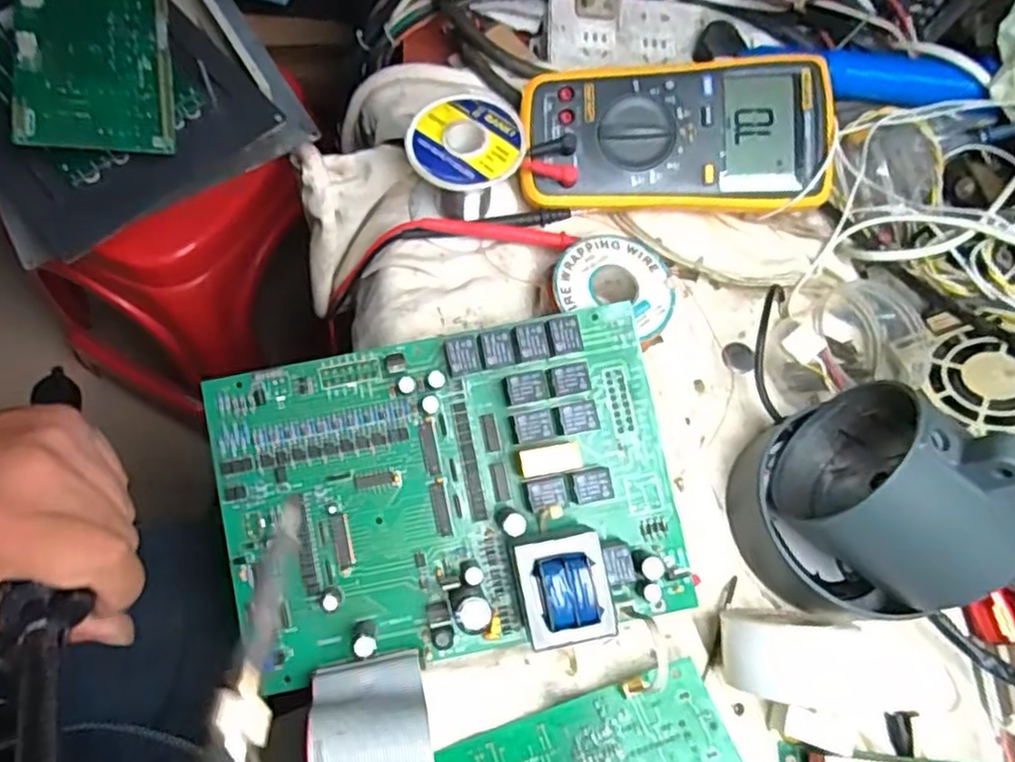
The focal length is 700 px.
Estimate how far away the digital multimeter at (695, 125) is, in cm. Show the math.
Edge pixels: (523, 135), (835, 135)
Physical size ≈ 19.0 cm
Apparent size = 835 - 523 = 312 px
Distance = focal length * physical size / apparent size = 700 * 19.0 / 312 = 42.6 cm
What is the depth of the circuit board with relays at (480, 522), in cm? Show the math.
Edge pixels: (225, 544), (667, 459)
Physical size ≈ 22.0 cm
Apparent size = sqrt((667 - 225)^2 + (544 - 459)^2) = 450 px
Distance = focal length * physical size / apparent size = 700 * 22.0 / 450 = 34.2 cm
